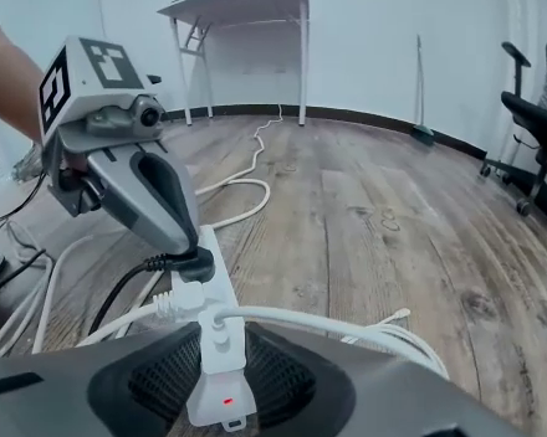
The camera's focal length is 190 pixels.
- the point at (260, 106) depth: 150.1 centimetres
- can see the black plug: Yes
